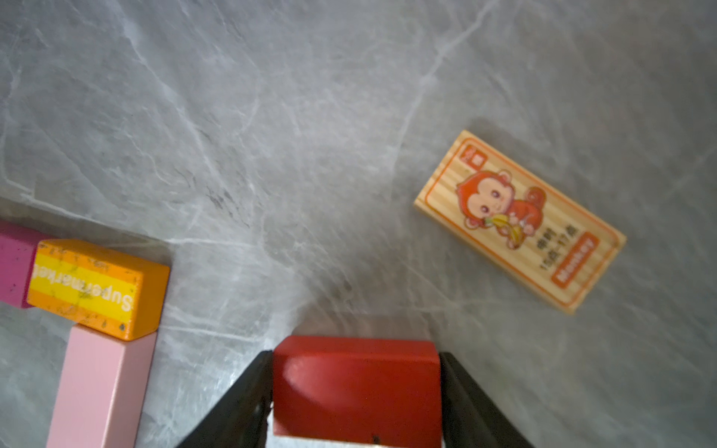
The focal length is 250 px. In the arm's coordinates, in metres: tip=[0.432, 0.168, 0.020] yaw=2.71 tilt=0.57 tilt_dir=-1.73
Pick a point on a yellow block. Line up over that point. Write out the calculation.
Yellow block: pixel (95, 285)
Spot straight below the gripper: (357, 366)
Offset right in the image ≈ -0.113 m
Offset up in the image ≈ 0.025 m
Image right, in the arm's axes = (cos(yaw), sin(yaw)) = (cos(2.71), sin(2.71)) = (-0.908, 0.418)
Image up, in the arm's axes = (-sin(yaw), cos(yaw)) = (-0.418, -0.908)
Move = offset right · image right + offset up · image up = -0.113 · (-0.908, 0.418) + 0.025 · (-0.418, -0.908) = (0.092, -0.070) m
Goal = tip + move = (0.432, 0.168) + (0.092, -0.070) = (0.524, 0.098) m
Distance to move = √(0.092² + (-0.070)²) = 0.116 m
Lined up already (within 0.02 m)? 0.116 ≥ 0.02, so no
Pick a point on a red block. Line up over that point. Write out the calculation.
Red block: pixel (357, 391)
Spot straight below the gripper: (357, 366)
Offset right in the image ≈ 0.002 m
Offset up in the image ≈ -0.002 m
Image right, in the arm's axes = (cos(yaw), sin(yaw)) = (cos(2.71), sin(2.71)) = (-0.908, 0.418)
Image up, in the arm's axes = (-sin(yaw), cos(yaw)) = (-0.418, -0.908)
Move = offset right · image right + offset up · image up = 0.002 · (-0.908, 0.418) + (-0.002) · (-0.418, -0.908) = (-0.001, 0.003) m
Goal = tip + move = (0.432, 0.168) + (-0.001, 0.003) = (0.431, 0.171) m
Distance to move = √((-0.001)² + 0.003²) = 0.003 m
Lined up already (within 0.02 m)? 0.003 < 0.02, so yes
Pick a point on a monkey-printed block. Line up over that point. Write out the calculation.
Monkey-printed block: pixel (543, 238)
Spot straight below the gripper: (357, 366)
Offset right in the image ≈ 0.062 m
Offset up in the image ≈ 0.046 m
Image right, in the arm's axes = (cos(yaw), sin(yaw)) = (cos(2.71), sin(2.71)) = (-0.908, 0.418)
Image up, in the arm's axes = (-sin(yaw), cos(yaw)) = (-0.418, -0.908)
Move = offset right · image right + offset up · image up = 0.062 · (-0.908, 0.418) + 0.046 · (-0.418, -0.908) = (-0.076, -0.016) m
Goal = tip + move = (0.432, 0.168) + (-0.076, -0.016) = (0.356, 0.152) m
Distance to move = √((-0.076)² + (-0.016)²) = 0.078 m
Lined up already (within 0.02 m)? 0.078 ≥ 0.02, so no
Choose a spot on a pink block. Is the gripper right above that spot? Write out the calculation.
Pink block: pixel (105, 369)
Spot straight below the gripper: (357, 366)
Offset right in the image ≈ -0.105 m
Offset up in the image ≈ -0.006 m
Image right, in the arm's axes = (cos(yaw), sin(yaw)) = (cos(2.71), sin(2.71)) = (-0.908, 0.418)
Image up, in the arm's axes = (-sin(yaw), cos(yaw)) = (-0.418, -0.908)
Move = offset right · image right + offset up · image up = -0.105 · (-0.908, 0.418) + (-0.006) · (-0.418, -0.908) = (0.098, -0.038) m
Goal = tip + move = (0.432, 0.168) + (0.098, -0.038) = (0.530, 0.130) m
Distance to move = √(0.098² + (-0.038)²) = 0.105 m
Lined up (within 0.02 m)? 0.105 ≥ 0.02, so no
